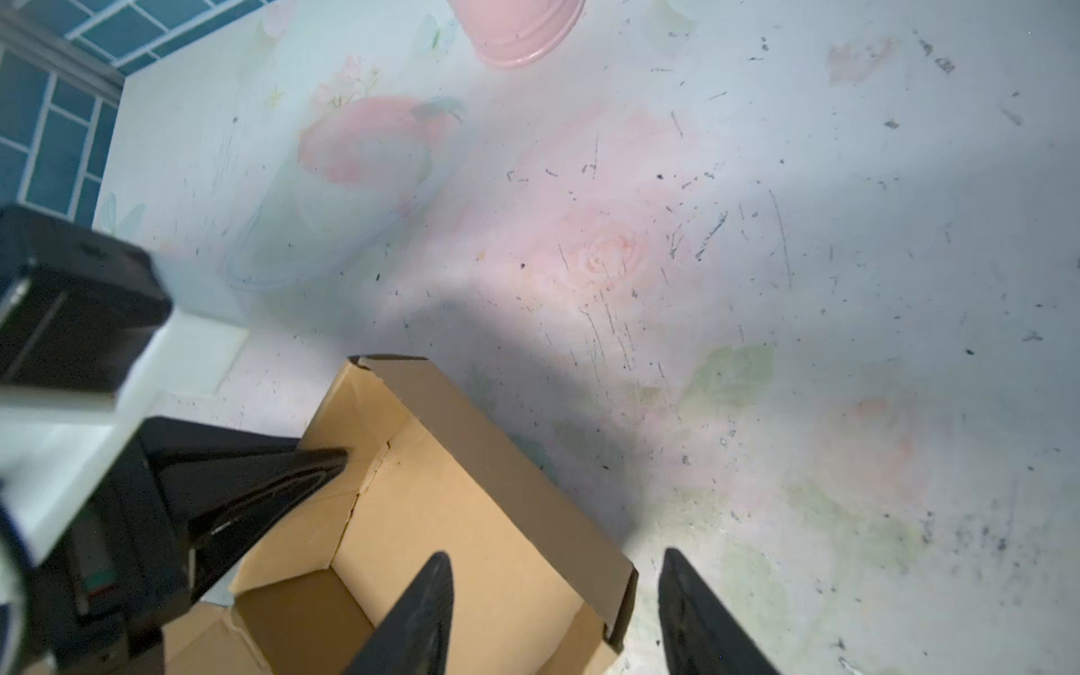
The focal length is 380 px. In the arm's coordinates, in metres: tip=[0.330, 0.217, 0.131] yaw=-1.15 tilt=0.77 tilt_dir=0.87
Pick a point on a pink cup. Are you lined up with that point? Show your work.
Pink cup: at (512, 29)
Going straight down, the gripper lands at: (633, 501)
Gap right in the image ≈ -0.057 m
Gap up in the image ≈ 0.276 m
Image right, in the arm's axes = (cos(yaw), sin(yaw)) = (cos(-1.15), sin(-1.15)) = (0.408, -0.913)
Image up, in the arm's axes = (-sin(yaw), cos(yaw)) = (0.913, 0.408)
Move = gap right × image right + gap up × image up = -0.057 × (0.408, -0.913) + 0.276 × (0.913, 0.408) = (0.229, 0.165) m
New position = tip + move = (0.330, 0.217) + (0.229, 0.165) = (0.559, 0.382) m
Length of the move = √(0.229² + 0.165²) = 0.282 m
Lined up (within 0.02 m)? 0.282 ≥ 0.02, so no
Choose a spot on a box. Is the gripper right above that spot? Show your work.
Box: at (436, 486)
Going straight down, the gripper lands at: (633, 501)
Gap right in the image ≈ -0.109 m
Gap up in the image ≈ 0.005 m
Image right, in the arm's axes = (cos(yaw), sin(yaw)) = (cos(-1.15), sin(-1.15)) = (0.408, -0.913)
Image up, in the arm's axes = (-sin(yaw), cos(yaw)) = (0.913, 0.408)
Move = gap right × image right + gap up × image up = -0.109 × (0.408, -0.913) + 0.005 × (0.913, 0.408) = (-0.040, 0.102) m
New position = tip + move = (0.330, 0.217) + (-0.040, 0.102) = (0.290, 0.319) m
Length of the move = √((-0.040)² + 0.102²) = 0.110 m
Lined up (within 0.02 m)? 0.110 ≥ 0.02, so no
